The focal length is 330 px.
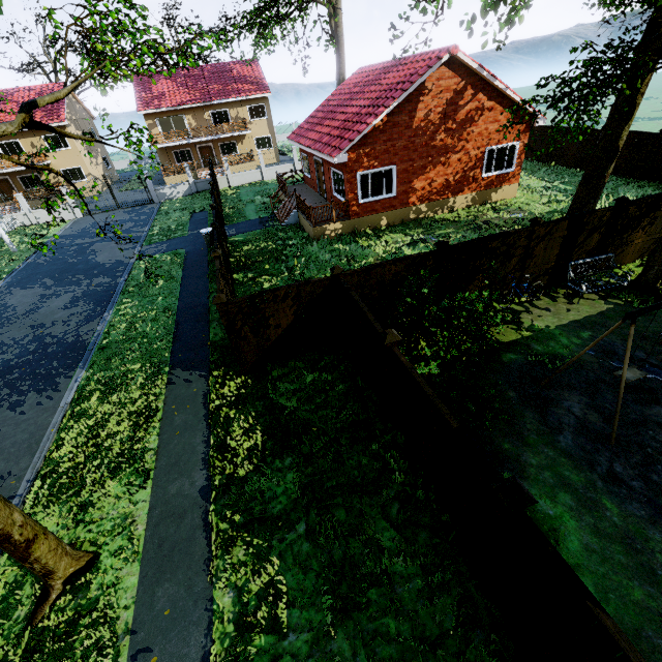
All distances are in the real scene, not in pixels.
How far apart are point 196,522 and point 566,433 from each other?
296 inches

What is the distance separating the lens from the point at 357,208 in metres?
16.5

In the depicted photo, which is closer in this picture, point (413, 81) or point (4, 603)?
point (4, 603)

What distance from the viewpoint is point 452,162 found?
16.7 meters

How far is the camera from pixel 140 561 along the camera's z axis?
5.88m

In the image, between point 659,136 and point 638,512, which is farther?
point 659,136

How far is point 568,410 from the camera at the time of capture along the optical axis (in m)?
7.18

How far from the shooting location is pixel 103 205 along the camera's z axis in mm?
31219

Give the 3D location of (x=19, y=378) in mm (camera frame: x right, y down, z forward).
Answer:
(-10217, 1542, 10844)

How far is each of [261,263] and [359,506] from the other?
38.8ft

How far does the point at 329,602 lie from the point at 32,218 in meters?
35.8

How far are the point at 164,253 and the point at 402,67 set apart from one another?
1546 centimetres

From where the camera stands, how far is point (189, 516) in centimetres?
641

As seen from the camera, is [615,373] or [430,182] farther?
[430,182]

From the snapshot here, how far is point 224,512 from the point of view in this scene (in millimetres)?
6340

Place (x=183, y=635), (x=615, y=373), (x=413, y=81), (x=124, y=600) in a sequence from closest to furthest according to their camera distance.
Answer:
1. (x=183, y=635)
2. (x=124, y=600)
3. (x=615, y=373)
4. (x=413, y=81)

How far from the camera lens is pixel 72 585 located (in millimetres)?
5688

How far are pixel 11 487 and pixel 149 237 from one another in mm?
17517

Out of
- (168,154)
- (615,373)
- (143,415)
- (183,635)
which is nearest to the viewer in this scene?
(183,635)

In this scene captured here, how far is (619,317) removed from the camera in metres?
9.50

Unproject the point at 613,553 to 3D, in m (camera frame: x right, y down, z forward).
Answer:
(4.27, 3.36, 5.00)

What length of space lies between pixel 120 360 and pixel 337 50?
3514cm

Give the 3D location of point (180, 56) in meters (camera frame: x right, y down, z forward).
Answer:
(-3.05, -5.56, 6.71)
